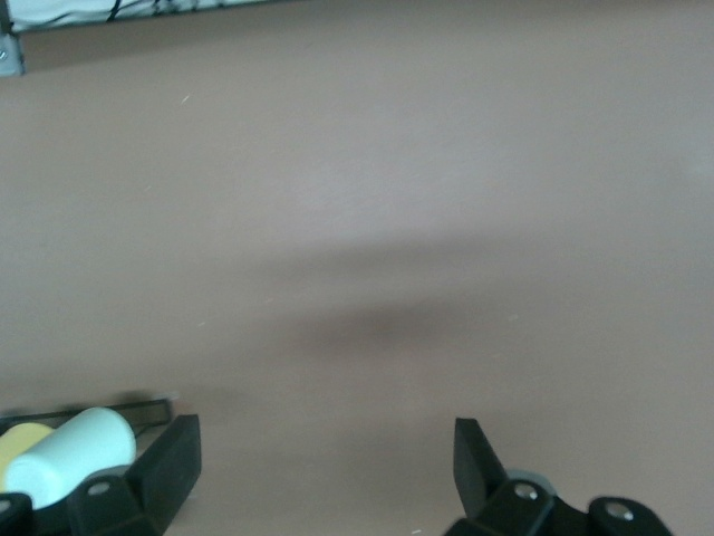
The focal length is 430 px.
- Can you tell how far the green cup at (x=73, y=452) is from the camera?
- 392 millimetres or so.
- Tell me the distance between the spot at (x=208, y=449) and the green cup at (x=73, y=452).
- Roughly 174 millimetres in a straight line.
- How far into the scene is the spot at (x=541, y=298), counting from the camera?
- Roughly 500 millimetres.
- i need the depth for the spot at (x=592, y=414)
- 516 millimetres or so.
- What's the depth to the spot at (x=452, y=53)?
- Roughly 469 millimetres.
